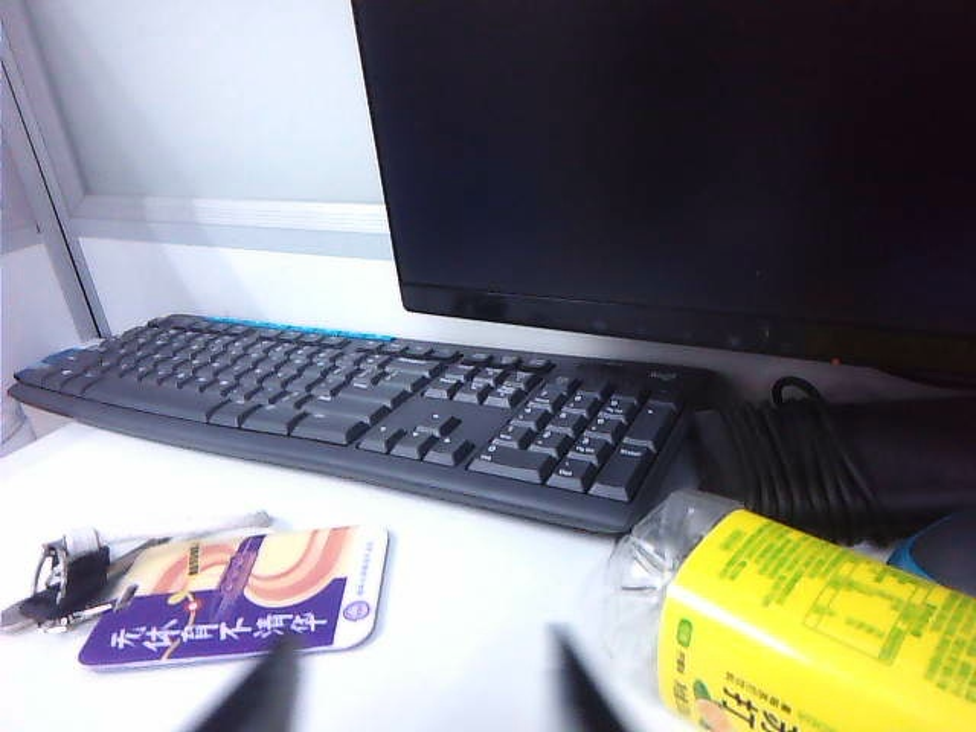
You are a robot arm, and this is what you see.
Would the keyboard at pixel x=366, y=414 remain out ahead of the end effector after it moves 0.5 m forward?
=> No.
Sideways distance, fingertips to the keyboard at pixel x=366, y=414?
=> Left 0.068 m.
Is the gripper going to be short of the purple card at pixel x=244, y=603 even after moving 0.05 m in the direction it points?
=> Yes.
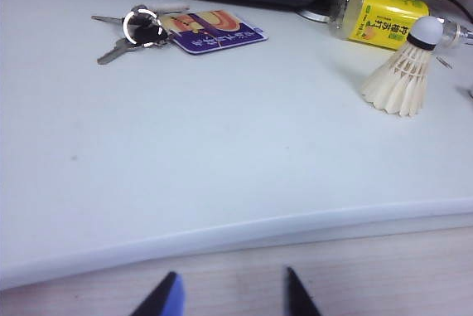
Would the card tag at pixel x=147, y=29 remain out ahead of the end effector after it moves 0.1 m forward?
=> Yes.
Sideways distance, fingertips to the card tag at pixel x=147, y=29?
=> Left 0.103 m.
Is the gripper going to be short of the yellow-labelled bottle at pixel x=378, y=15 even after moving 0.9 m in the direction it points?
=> No.
